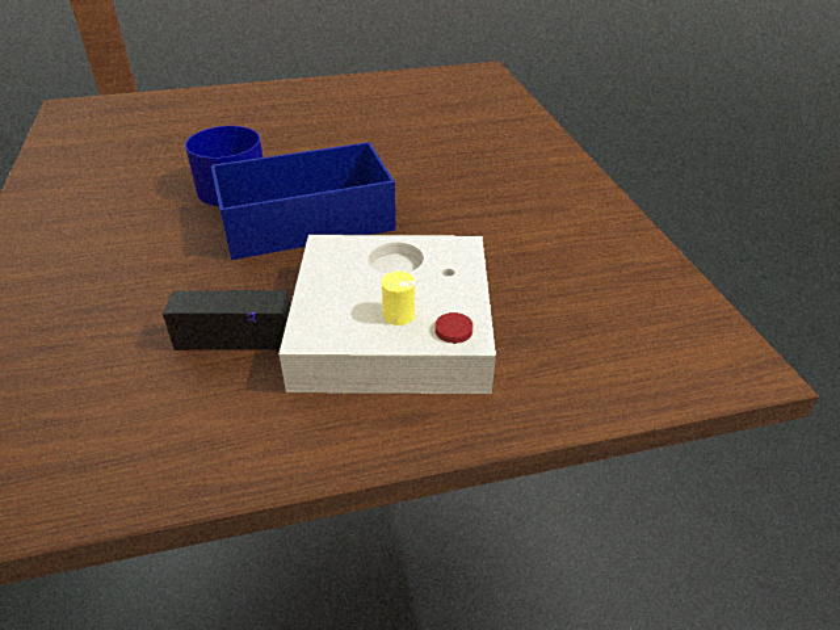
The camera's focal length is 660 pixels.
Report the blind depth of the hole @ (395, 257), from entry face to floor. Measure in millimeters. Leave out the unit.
14

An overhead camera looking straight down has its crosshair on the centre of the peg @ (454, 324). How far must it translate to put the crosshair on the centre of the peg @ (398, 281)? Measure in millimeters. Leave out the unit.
51

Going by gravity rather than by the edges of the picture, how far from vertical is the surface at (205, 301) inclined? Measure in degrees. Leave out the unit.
90

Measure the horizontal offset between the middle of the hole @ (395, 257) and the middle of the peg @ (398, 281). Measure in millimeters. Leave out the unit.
85

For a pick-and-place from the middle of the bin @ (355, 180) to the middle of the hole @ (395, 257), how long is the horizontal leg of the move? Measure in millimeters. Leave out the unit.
175

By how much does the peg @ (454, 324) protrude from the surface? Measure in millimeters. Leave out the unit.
7

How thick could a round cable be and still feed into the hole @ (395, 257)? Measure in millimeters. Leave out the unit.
54

